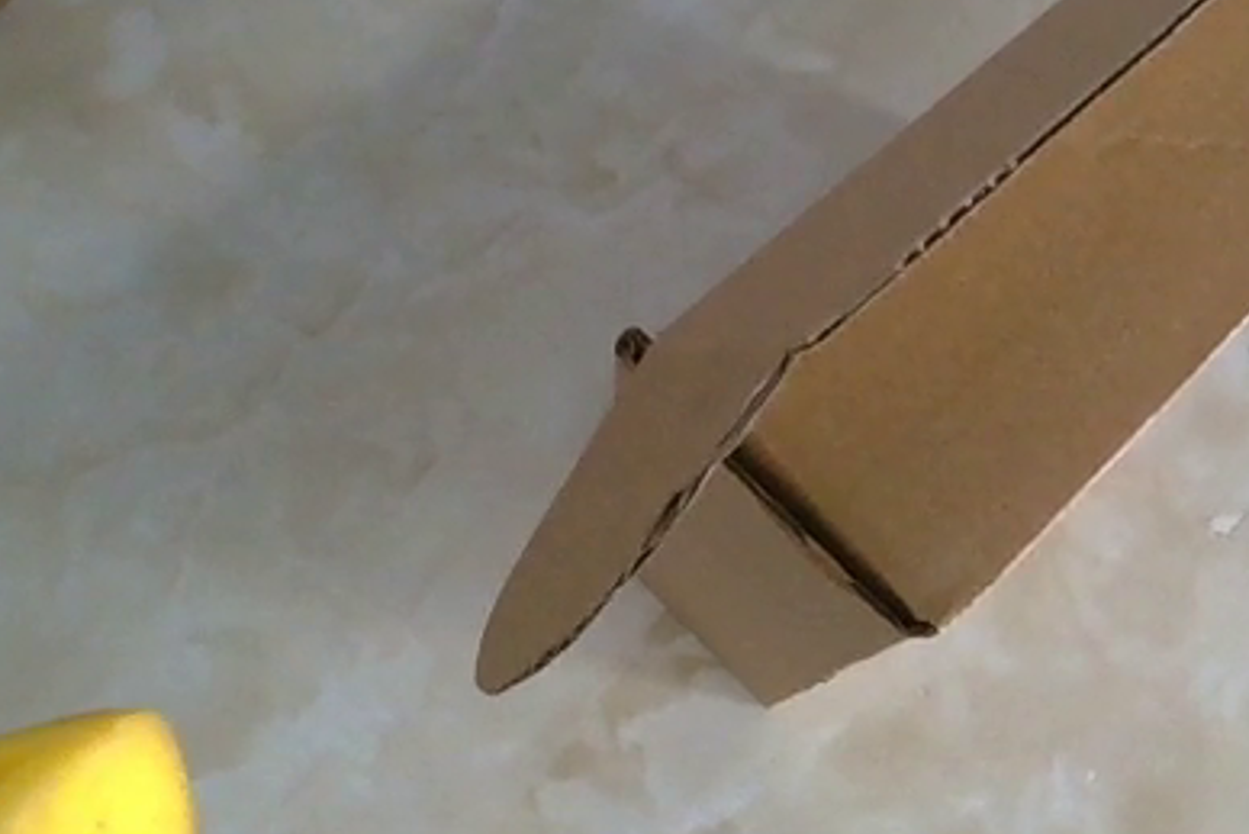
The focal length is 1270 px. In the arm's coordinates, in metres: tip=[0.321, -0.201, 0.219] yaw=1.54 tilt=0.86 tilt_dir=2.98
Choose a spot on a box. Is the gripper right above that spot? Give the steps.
Box: at (835, 452)
Where the gripper would land: (676, 831)
Error right in the image ≈ 0.010 m
Error up in the image ≈ 0.042 m
Image right, in the arm's axes = (cos(yaw), sin(yaw)) = (cos(1.54), sin(1.54)) = (0.031, 1.000)
Image up, in the arm's axes = (-sin(yaw), cos(yaw)) = (-1.000, 0.031)
Move = error right * image right + error up * image up = 0.010 * (0.031, 1.000) + 0.042 * (-1.000, 0.031) = (-0.042, 0.011) m
Goal = tip + move = (0.321, -0.201) + (-0.042, 0.011) = (0.279, -0.190) m
Distance to move = sqrt((-0.042)^2 + 0.011^2) = 0.043 m
Lined up (within 0.02 m)? 0.043 >= 0.02, so no
